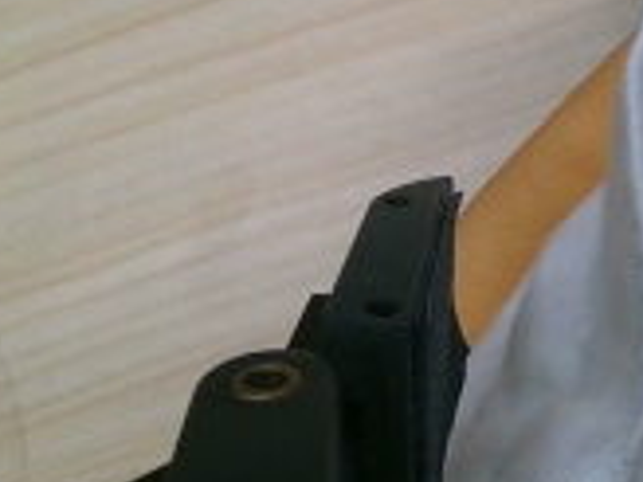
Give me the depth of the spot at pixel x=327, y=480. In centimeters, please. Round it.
6 cm from the camera.
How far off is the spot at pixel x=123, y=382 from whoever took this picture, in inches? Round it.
Around 7 in.
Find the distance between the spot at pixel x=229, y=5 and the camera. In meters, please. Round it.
Depth: 0.21 m.
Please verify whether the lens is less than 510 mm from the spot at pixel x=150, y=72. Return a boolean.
True
